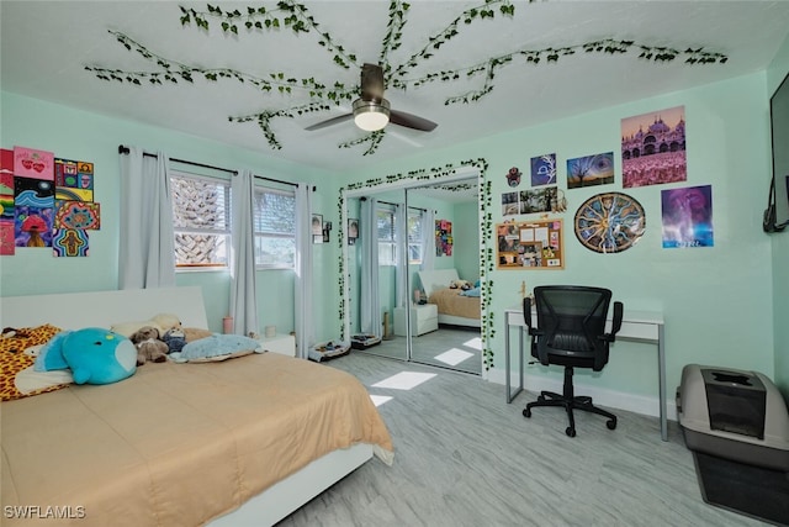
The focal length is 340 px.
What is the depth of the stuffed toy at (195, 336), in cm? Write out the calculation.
Edge pixels: (185, 338), (211, 332)
Physical size ≈ 23.3 cm
Size in the image = √((211 - 185)² + (338 - 332)²) = 27 px
Distance = focal length · physical size / size in the image = 340 · 23.3 / 27 = 293.4 cm
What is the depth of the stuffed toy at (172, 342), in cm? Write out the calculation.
Edge pixels: (174, 328), (174, 352)
Physical size ≈ 19.5 cm
Size in the image = 352 - 328 = 24 px
Distance = focal length · physical size / size in the image = 340 · 19.5 / 24 = 276.2 cm
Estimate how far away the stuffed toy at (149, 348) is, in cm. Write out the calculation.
Edge pixels: (145, 326), (155, 362)
Physical size ≈ 27.9 cm
Size in the image = √((155 - 145)² + (362 - 326)²) = 37 px
Distance = focal length · physical size / size in the image = 340 · 27.9 / 37 = 256.4 cm
